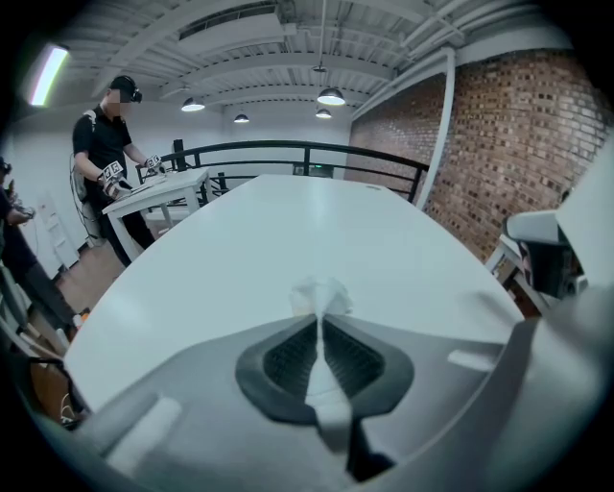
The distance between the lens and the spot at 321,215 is 29.3 cm.
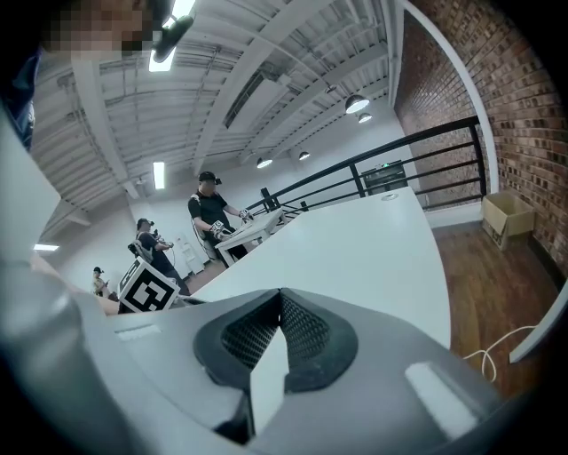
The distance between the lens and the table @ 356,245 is 28.8 cm.
